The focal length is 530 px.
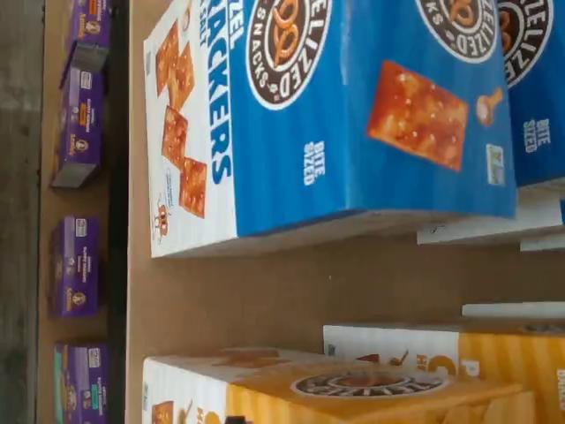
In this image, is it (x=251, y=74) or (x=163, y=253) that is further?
(x=163, y=253)

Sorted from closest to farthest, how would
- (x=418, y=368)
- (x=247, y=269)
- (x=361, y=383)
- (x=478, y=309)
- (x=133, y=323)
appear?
1. (x=361, y=383)
2. (x=418, y=368)
3. (x=133, y=323)
4. (x=247, y=269)
5. (x=478, y=309)

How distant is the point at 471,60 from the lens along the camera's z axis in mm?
175

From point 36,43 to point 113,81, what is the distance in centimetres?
76.2

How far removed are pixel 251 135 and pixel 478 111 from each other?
84mm

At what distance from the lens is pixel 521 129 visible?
9.13 inches

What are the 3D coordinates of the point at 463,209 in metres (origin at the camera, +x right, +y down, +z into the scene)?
(0.053, -0.004, 0.164)

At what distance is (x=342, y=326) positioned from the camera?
367 mm

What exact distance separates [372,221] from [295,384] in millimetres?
64

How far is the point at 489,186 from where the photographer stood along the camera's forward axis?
17.3 centimetres

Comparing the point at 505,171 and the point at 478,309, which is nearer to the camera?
the point at 505,171

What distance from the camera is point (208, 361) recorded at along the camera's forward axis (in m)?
0.278

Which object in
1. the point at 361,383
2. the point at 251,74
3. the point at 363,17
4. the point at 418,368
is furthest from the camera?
the point at 418,368

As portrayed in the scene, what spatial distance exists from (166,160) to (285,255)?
0.118 m

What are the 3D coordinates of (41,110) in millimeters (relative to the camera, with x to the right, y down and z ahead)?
(-466, -207, 1003)

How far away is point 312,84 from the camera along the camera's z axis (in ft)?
0.566

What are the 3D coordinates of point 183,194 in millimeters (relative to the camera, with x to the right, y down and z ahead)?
(-56, -14, 277)

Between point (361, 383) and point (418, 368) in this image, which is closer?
point (361, 383)

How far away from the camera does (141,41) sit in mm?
351

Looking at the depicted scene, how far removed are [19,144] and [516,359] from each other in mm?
971

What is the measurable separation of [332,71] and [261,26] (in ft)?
0.189

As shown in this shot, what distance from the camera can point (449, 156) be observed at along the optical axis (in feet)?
0.538

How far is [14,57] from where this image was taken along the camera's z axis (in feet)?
3.270
